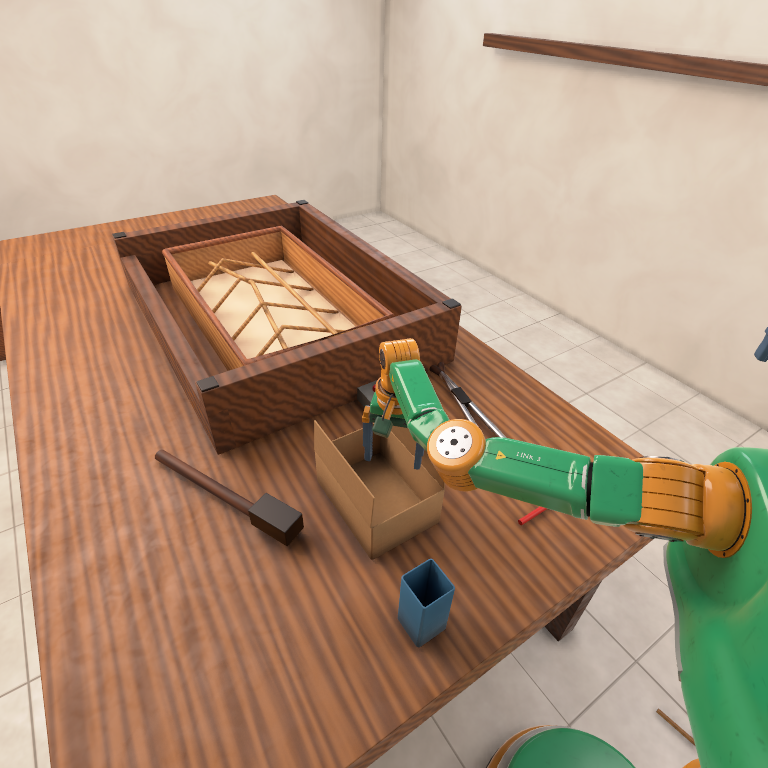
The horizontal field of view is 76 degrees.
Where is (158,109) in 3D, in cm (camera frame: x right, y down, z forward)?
(-140.0, -170.4, 302.5)

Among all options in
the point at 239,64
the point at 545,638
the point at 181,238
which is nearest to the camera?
the point at 545,638

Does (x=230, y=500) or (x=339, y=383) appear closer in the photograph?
(x=230, y=500)

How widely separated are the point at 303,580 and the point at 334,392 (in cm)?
45.7

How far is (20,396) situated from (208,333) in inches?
18.64

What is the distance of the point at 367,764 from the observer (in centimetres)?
71.1

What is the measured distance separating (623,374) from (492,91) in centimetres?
183.5

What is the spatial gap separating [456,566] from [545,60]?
8.947 ft

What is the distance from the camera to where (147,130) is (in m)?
3.053

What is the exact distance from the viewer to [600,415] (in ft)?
7.552

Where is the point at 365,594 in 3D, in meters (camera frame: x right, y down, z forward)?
(-0.032, 0.365, 0.844)

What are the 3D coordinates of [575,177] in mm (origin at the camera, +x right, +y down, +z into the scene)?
(1036, -1118, 2638)

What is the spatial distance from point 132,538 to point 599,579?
893 millimetres

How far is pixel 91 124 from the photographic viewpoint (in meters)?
2.883

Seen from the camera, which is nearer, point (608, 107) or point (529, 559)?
point (529, 559)

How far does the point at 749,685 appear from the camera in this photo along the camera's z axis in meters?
0.401

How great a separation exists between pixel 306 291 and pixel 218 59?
238.3 cm

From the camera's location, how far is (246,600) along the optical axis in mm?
830

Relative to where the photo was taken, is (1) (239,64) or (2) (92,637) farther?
(1) (239,64)

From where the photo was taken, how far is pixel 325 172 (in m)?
3.858

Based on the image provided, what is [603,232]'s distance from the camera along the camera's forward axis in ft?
8.553

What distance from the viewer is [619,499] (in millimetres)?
486

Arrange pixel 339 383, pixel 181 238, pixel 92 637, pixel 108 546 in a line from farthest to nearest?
pixel 181 238
pixel 339 383
pixel 108 546
pixel 92 637
